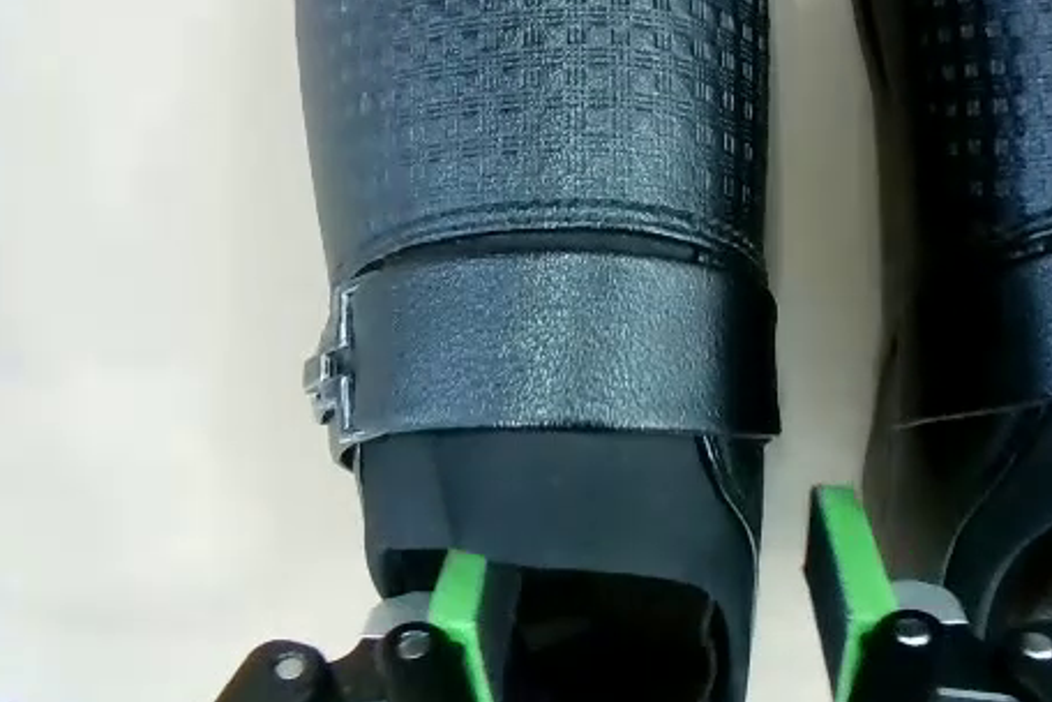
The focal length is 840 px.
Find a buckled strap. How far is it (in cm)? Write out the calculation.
Pixel: (494, 340)
Edges: (537, 255), (544, 428)
Span in pixels = sqrt((544 - 537)**2 + (428 - 255)**2) = 173 px
Actual span ~ 2.1 cm
Distance from the camera = focal length * actual span / span in pixels = 840 * 2.1 / 173 = 10.2 cm
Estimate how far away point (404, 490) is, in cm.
10.5
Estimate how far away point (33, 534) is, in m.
0.241
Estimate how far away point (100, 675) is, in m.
0.283
